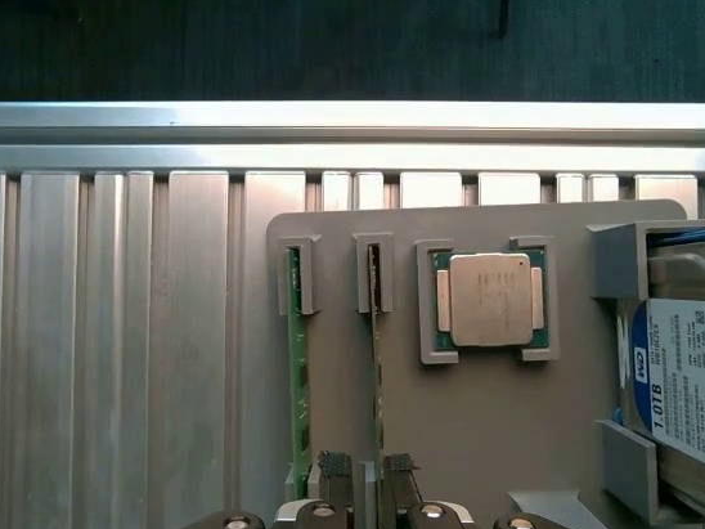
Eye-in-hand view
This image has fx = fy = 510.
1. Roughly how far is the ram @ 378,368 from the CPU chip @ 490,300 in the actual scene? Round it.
Around 0.06 m.
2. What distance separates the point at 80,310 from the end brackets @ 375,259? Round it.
0.16 m
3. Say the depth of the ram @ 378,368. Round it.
Looks like 0.24 m.
